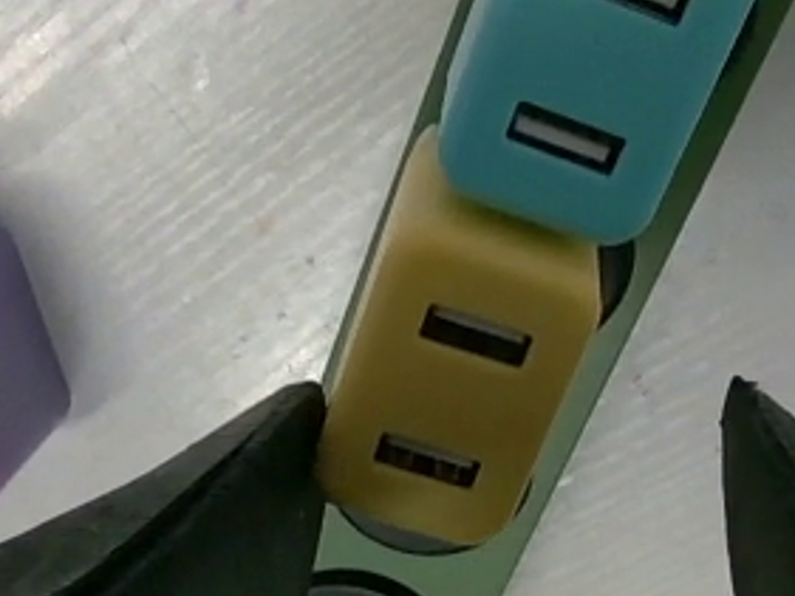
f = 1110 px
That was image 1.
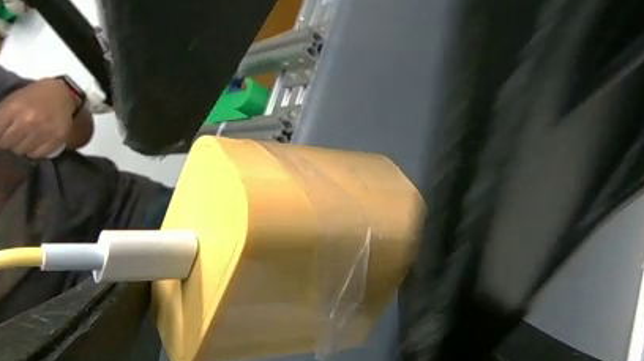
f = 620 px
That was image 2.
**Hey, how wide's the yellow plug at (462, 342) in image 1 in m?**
0.026 m.

